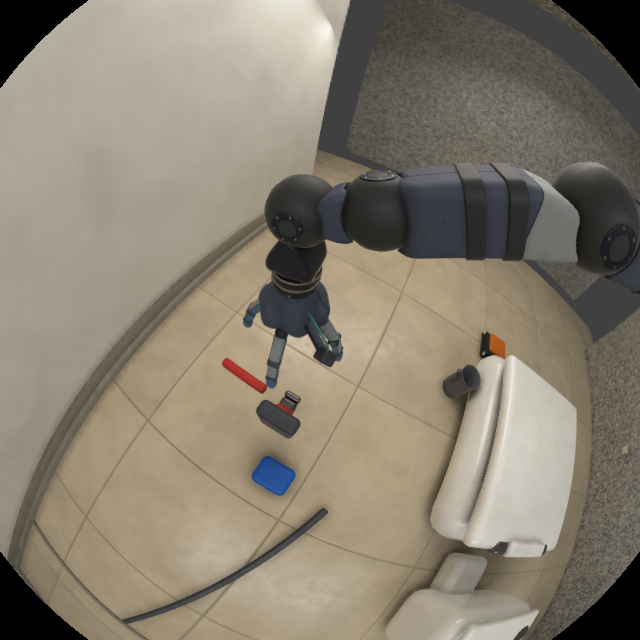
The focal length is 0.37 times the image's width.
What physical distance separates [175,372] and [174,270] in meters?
0.432

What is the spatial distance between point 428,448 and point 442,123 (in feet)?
9.237

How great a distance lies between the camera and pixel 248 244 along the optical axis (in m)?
1.236

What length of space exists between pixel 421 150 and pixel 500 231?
2.785 m

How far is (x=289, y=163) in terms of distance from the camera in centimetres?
117.1

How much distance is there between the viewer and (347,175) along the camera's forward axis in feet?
6.425

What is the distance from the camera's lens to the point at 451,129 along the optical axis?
1.633 metres

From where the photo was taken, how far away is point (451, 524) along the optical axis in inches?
19.76

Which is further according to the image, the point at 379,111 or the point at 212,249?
the point at 379,111

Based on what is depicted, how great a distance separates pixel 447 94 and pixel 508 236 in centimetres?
276.2

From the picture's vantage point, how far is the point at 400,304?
1.187m

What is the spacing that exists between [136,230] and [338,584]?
144.1 cm

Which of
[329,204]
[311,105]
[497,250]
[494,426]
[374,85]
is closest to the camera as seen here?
[497,250]

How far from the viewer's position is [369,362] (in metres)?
0.983

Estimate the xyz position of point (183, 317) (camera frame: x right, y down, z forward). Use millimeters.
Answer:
(-607, -11, 940)

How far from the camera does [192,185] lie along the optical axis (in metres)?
0.713

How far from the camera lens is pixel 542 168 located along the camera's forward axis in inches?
51.45

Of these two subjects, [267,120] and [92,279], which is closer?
[92,279]

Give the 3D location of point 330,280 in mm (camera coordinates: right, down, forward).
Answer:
(53, -199, 1188)

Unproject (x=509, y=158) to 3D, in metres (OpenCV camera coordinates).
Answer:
(1.954, -1.665, 1.486)

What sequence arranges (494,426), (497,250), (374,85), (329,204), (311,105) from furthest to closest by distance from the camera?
(374,85) > (311,105) > (494,426) > (329,204) > (497,250)

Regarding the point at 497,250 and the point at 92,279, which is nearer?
the point at 497,250

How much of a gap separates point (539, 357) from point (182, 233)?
7.503 ft
